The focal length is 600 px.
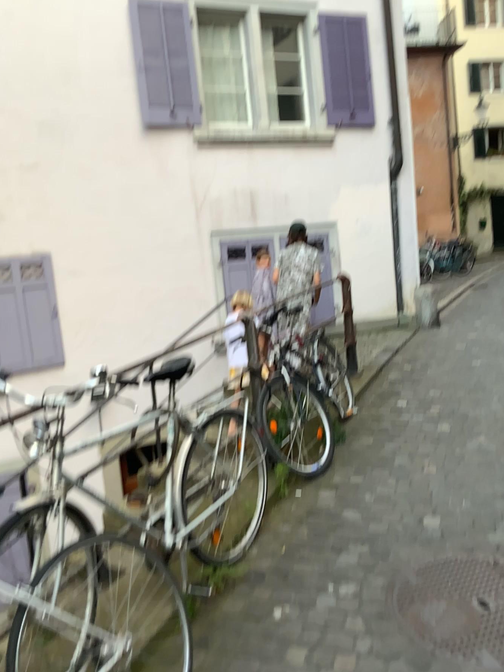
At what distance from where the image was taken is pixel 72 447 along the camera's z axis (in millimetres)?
2035

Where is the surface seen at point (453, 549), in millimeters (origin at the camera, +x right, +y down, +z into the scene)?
(908, 962, 2705)

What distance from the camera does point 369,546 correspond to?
2787 millimetres

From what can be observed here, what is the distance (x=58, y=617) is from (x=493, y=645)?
149 cm

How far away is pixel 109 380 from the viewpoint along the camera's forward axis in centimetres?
199

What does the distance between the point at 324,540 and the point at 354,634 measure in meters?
0.67

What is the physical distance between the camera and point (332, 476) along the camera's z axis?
143 inches

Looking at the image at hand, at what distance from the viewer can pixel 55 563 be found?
177cm

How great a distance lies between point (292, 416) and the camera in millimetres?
3876

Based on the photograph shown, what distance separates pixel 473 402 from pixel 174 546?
2.97 m

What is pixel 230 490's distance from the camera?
9.33 ft

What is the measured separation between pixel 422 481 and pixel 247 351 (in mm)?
1248

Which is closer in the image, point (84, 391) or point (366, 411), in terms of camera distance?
point (84, 391)

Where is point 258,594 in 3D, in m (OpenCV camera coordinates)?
(0.03, 1.07, 2.50)

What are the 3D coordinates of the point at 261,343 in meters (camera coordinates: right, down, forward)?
(0.06, 0.05, 3.70)

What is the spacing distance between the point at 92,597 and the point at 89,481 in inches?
14.9

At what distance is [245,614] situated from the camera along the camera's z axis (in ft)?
7.82

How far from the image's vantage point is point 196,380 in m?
2.69

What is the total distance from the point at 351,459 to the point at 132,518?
2.02m
